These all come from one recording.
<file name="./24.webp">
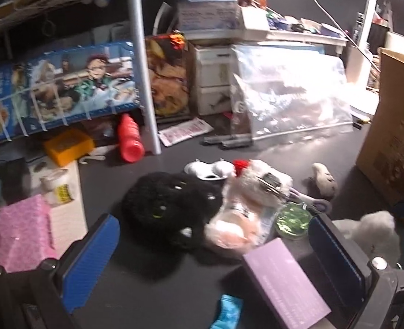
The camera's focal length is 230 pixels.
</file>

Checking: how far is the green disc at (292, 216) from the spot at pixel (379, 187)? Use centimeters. 14.5 cm
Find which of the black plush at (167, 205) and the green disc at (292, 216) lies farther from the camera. The green disc
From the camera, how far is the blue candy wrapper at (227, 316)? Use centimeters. 15.4 cm
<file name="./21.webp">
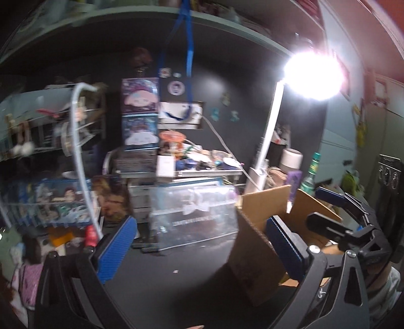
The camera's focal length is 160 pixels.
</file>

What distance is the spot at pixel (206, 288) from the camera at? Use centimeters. 24.9 cm
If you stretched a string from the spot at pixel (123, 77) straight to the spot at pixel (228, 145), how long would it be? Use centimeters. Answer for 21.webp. 46.1 cm
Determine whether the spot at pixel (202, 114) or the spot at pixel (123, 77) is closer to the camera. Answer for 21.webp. The spot at pixel (123, 77)
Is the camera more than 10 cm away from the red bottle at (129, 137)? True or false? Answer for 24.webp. True
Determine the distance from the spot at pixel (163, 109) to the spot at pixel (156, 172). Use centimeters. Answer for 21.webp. 24.7 cm
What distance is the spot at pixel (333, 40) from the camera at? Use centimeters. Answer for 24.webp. 33.6 cm
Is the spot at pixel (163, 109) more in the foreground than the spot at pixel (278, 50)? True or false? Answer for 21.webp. False
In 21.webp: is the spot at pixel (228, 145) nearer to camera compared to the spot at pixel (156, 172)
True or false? False
